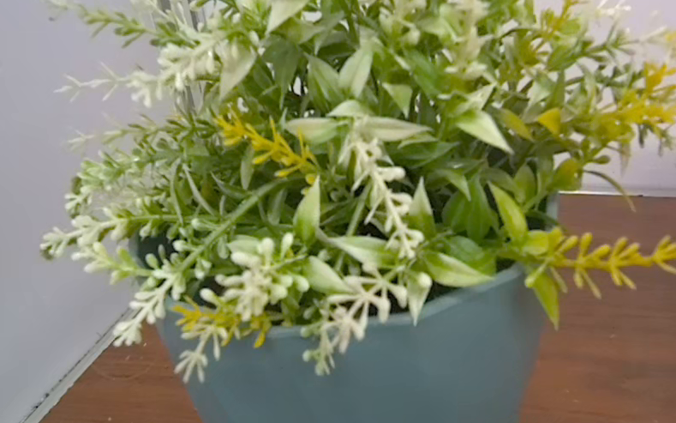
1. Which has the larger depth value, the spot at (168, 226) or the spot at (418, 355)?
the spot at (168, 226)
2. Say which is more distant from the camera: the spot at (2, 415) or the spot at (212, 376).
the spot at (2, 415)
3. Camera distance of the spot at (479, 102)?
13.6 cm
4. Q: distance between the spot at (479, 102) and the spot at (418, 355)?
5.9 cm
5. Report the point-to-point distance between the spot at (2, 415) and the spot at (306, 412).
28.1 cm
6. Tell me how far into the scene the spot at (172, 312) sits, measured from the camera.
14.3 cm
